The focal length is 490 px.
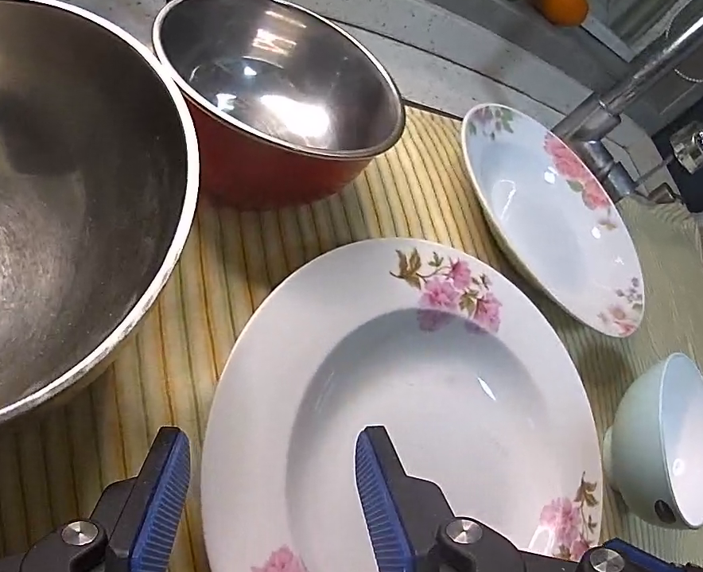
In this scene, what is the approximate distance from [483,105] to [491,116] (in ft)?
0.045

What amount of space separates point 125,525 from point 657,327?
0.449m

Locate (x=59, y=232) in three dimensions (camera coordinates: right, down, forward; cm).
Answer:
(-8.8, -1.7, 12.9)

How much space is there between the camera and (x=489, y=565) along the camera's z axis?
2.70 inches

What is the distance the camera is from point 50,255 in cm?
13.1

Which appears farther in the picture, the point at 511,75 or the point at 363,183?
the point at 511,75

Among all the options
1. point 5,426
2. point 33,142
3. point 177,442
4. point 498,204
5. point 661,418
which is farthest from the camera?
point 498,204

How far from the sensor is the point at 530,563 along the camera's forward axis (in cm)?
7.5

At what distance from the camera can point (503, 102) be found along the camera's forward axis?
0.481 m

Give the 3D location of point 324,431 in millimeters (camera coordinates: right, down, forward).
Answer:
(-9, 53, 172)

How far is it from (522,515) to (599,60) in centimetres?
57.8

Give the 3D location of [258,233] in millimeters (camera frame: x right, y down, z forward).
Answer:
(-39, -22, 204)

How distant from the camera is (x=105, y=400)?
0.467 feet

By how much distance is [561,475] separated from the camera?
8.29 inches

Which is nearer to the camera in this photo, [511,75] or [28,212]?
[28,212]

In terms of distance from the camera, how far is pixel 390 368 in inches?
7.80

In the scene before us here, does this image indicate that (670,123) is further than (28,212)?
Yes

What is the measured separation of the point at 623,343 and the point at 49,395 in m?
0.370

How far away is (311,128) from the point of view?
227mm

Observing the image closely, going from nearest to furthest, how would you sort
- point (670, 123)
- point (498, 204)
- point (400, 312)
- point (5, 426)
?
point (5, 426) → point (400, 312) → point (498, 204) → point (670, 123)

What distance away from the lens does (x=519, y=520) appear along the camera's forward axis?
20.3 centimetres

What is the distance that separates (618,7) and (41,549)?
2.912ft

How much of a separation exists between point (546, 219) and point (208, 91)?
9.83 inches
